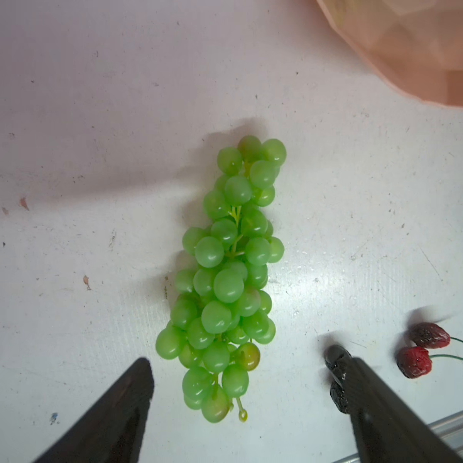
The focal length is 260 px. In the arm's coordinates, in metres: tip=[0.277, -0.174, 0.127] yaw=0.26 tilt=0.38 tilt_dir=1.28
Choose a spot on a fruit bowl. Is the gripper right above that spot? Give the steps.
Fruit bowl: at (460, 53)
Spot straight below the gripper: (222, 303)
Gap right in the picture ≈ 0.184 m
Gap up in the picture ≈ 0.156 m
Picture right, in the arm's axes = (cos(yaw), sin(yaw)) = (cos(0.26), sin(0.26)) = (0.966, 0.257)
Picture up, in the arm's axes = (-sin(yaw), cos(yaw)) = (-0.257, 0.966)
Move = gap right × picture right + gap up × picture up = 0.184 × (0.966, 0.257) + 0.156 × (-0.257, 0.966) = (0.138, 0.198) m
New position = tip + move = (0.277, -0.174) + (0.138, 0.198) = (0.415, 0.024) m
Length of the move = √(0.138² + 0.198²) = 0.241 m
Lined up (within 0.02 m)? 0.241 ≥ 0.02, so no
